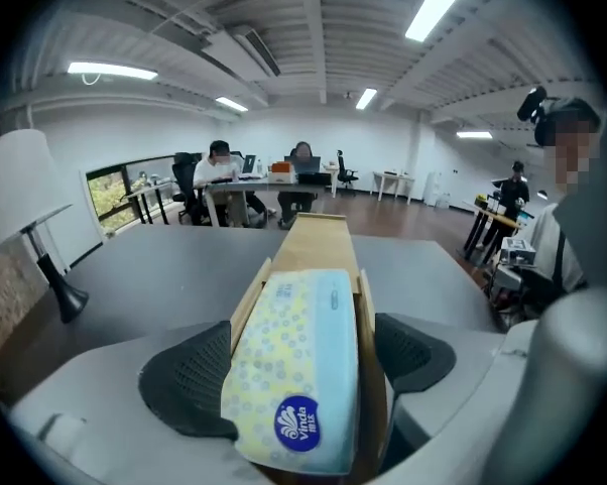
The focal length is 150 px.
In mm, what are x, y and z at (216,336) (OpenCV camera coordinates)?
(-39, 43, 56)

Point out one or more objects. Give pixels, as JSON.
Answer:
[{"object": "open cardboard box", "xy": [317, 245]}, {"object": "tissue pack", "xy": [296, 366]}]

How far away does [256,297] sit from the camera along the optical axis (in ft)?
0.371

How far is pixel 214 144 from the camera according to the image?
1242 millimetres

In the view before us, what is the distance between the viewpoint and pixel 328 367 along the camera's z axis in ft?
0.256

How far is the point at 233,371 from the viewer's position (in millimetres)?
62

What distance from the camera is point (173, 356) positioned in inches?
1.40

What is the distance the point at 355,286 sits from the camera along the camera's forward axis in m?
0.144

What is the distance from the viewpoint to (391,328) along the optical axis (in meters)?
0.062

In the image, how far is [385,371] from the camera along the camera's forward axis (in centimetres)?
6.0
